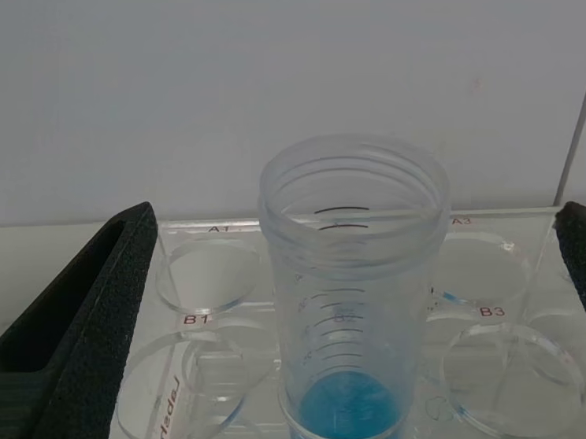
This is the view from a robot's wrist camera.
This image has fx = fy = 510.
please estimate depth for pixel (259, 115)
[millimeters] The camera is 251 millimeters from pixel (259, 115).
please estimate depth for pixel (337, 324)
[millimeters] The camera is 207 millimeters from pixel (337, 324).
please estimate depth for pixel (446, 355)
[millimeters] The camera is 202 millimeters from pixel (446, 355).
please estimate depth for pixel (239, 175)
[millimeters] The camera is 273 millimeters from pixel (239, 175).
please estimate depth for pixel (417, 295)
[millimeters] The camera is 222 millimeters from pixel (417, 295).
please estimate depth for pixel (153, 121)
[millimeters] The camera is 255 millimeters from pixel (153, 121).
